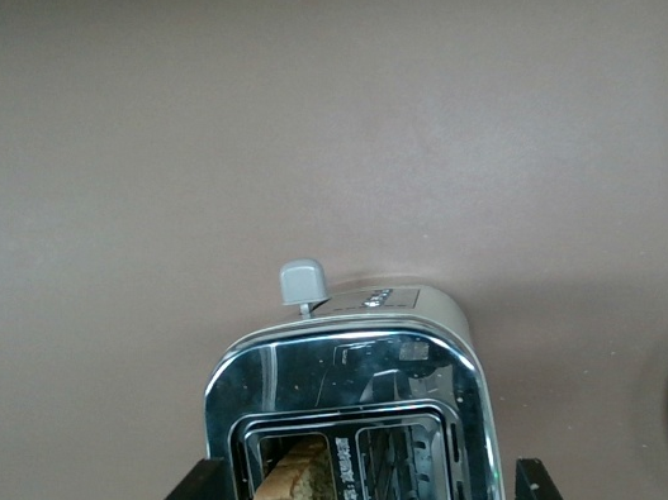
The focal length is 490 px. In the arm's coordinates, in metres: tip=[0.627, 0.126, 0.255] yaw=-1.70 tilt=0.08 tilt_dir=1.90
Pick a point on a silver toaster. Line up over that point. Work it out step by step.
Silver toaster: pixel (372, 370)
Going straight down, the gripper lands at: (394, 390)
Gap right in the image ≈ -0.011 m
Gap up in the image ≈ 0.010 m
Image right, in the arm's axes = (cos(yaw), sin(yaw)) = (cos(-1.70), sin(-1.70)) = (-0.129, -0.992)
Image up, in the arm's axes = (-sin(yaw), cos(yaw)) = (0.992, -0.129)
Move = gap right · image right + gap up · image up = -0.011 · (-0.129, -0.992) + 0.010 · (0.992, -0.129) = (0.011, 0.010) m
New position = tip + move = (0.627, 0.126) + (0.011, 0.010) = (0.638, 0.136) m
Length of the move = √(0.011² + 0.010²) = 0.015 m
Lined up already (within 0.02 m)? 0.015 < 0.02, so yes
